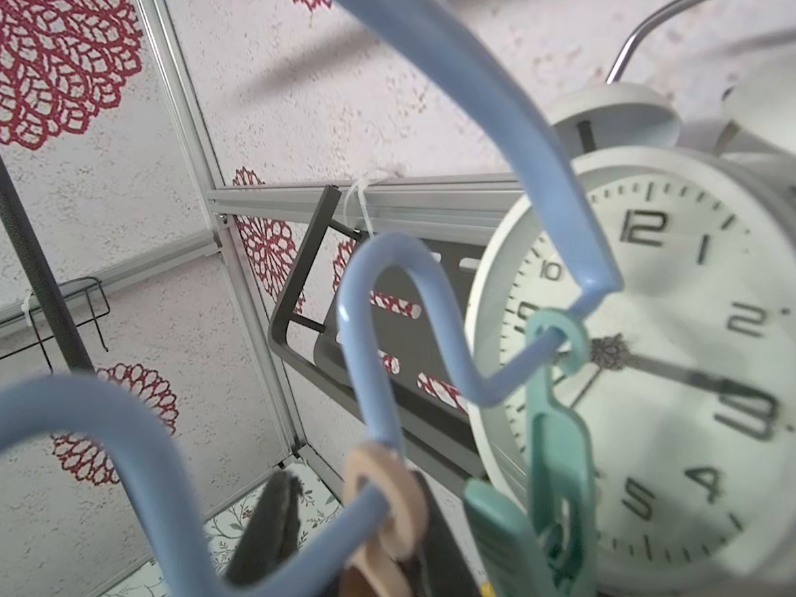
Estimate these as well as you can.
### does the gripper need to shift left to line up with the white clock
Nope

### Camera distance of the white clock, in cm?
8.4cm

